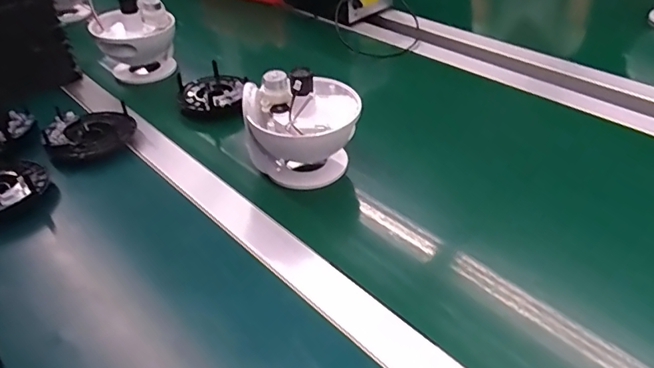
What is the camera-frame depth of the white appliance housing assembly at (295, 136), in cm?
52.6
